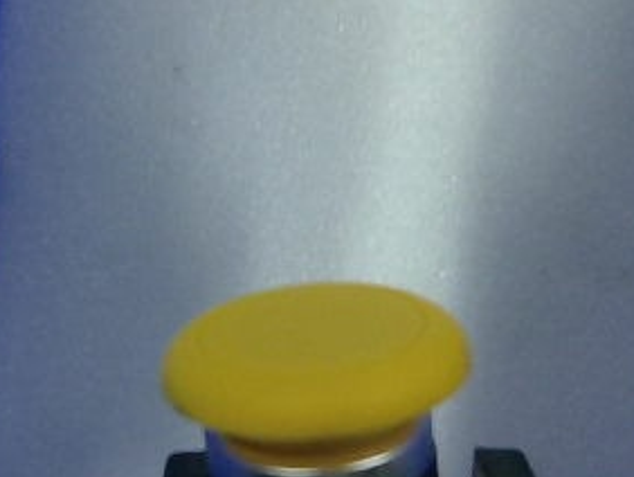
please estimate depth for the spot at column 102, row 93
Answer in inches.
about 7.7 inches
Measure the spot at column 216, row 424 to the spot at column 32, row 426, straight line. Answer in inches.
about 2.9 inches
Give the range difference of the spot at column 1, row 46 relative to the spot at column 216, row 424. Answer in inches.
about 1.9 inches
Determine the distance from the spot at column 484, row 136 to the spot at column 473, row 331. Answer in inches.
about 1.5 inches
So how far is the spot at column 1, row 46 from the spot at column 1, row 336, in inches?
about 2.2 inches
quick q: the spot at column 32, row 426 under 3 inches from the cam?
nope
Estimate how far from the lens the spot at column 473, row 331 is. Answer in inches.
about 8.3 inches
